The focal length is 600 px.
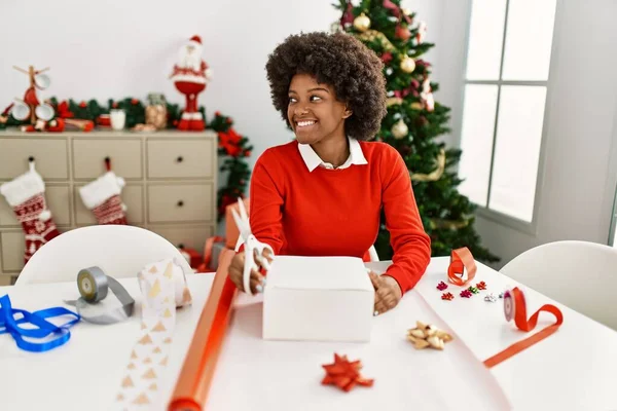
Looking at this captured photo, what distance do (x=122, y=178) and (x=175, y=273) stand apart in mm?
2086

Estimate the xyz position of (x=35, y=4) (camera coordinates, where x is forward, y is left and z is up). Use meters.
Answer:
(3.18, 1.45, 1.07)

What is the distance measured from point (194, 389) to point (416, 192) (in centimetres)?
207

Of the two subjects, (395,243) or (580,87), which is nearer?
(395,243)

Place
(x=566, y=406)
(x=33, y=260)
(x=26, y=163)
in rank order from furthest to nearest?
(x=26, y=163)
(x=33, y=260)
(x=566, y=406)

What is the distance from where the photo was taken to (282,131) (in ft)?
11.8

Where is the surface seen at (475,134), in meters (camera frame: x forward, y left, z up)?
(3.38, -0.94, 0.40)

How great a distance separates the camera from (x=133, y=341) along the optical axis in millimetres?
1036

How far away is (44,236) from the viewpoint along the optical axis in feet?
9.79

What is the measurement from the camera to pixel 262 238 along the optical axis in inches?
56.9

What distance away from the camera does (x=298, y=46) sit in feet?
4.88

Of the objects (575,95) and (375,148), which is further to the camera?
(575,95)

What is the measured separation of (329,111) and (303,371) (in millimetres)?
728

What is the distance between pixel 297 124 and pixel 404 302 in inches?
20.1

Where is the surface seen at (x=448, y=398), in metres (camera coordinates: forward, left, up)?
(0.87, -0.20, -0.28)

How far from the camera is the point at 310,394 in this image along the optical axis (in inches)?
34.5

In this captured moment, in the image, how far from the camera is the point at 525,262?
5.10 feet

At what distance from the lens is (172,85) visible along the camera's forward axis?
3.39 meters

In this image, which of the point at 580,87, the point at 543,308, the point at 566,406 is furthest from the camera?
the point at 580,87

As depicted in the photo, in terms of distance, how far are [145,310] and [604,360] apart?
0.82 meters

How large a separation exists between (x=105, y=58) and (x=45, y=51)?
31 cm

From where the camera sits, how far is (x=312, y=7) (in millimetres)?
3445

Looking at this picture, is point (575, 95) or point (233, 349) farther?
point (575, 95)
